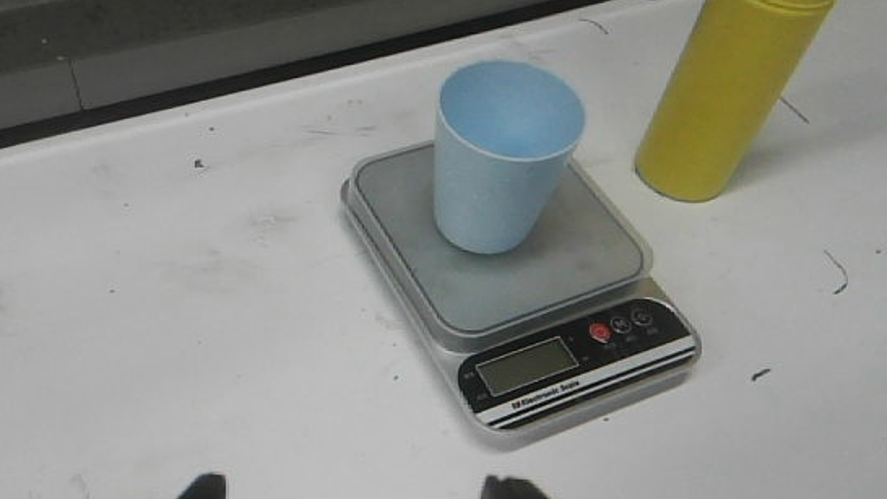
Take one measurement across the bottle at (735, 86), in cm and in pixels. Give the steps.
Physical span ≈ 6.2 cm
Opposite edges: (681, 55), (771, 107)
Span in the image = √((771 - 681)² + (107 - 55)²) = 104 px
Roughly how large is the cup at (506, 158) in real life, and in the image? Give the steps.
Physical span ≈ 10.0 cm
Opposite edges: (498, 253), (515, 62)
Span in the image = √((515 - 498)² + (253 - 62)²) = 192 px
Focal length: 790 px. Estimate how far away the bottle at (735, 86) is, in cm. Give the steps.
Depth = focal length × physical span / span in the image = 790 × 6.2 / 104 = 47.1 cm
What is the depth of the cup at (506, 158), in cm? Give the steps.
Depth = focal length × physical span / span in the image = 790 × 10.0 / 192 = 41.1 cm
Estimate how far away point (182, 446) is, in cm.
41.4
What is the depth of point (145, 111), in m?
0.57
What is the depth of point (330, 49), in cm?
59.9
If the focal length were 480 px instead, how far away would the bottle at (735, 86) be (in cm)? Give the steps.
Depth = focal length × physical span / span in the image = 480 × 6.2 / 104 = 28.6 cm
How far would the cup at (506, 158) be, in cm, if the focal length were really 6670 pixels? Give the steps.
Depth = focal length × physical span / span in the image = 6670 × 10.0 / 192 = 347.4 cm
